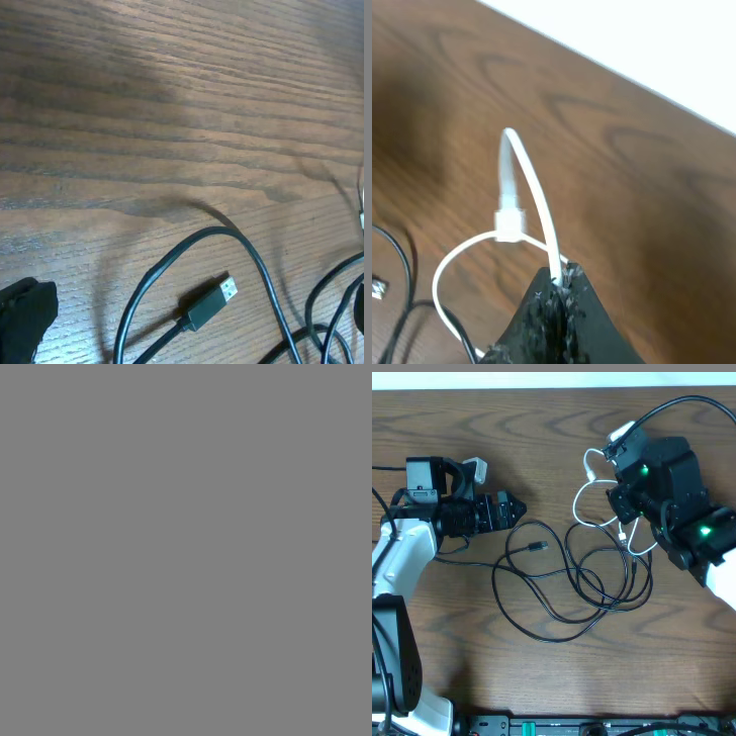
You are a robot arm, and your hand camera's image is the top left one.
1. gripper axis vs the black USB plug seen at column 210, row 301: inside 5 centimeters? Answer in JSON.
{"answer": false}
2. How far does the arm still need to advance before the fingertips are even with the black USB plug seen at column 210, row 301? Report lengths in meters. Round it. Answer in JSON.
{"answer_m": 0.07}
